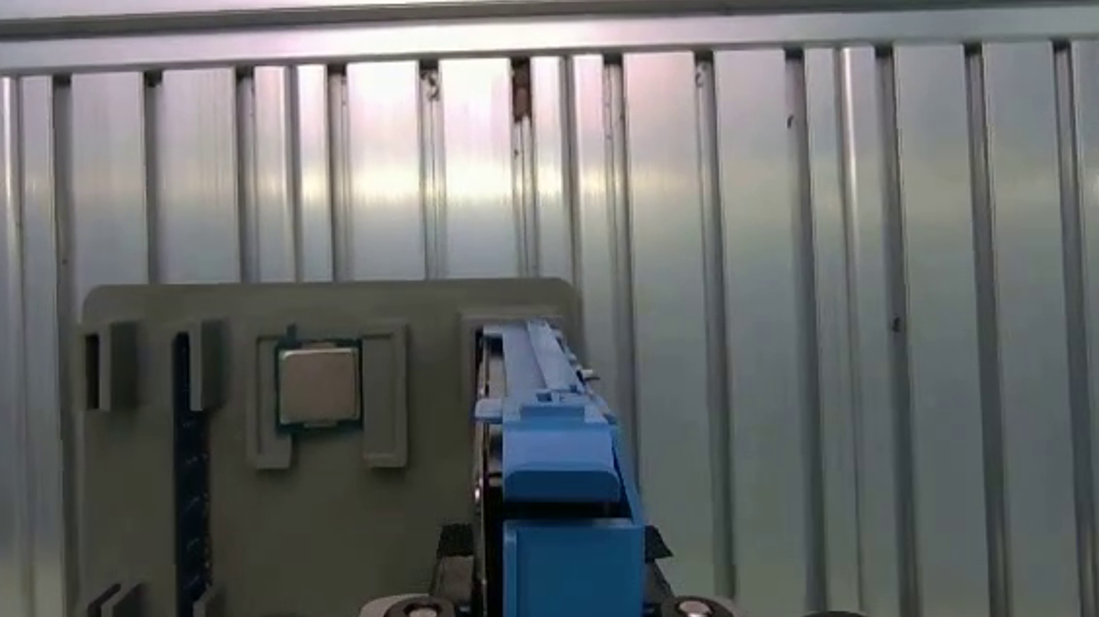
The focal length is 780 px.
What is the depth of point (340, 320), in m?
0.32
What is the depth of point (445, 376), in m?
0.32
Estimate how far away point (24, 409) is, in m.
0.33
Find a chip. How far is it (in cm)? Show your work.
Position in the image: (318, 384)
Edge pixels: (318, 345), (318, 427)
Apparent span = 427 - 345 = 82 px
True span ~ 3.3 cm
Distance from the camera = focal length * true span / apparent span = 780 * 3.3 / 82 = 31.4 cm
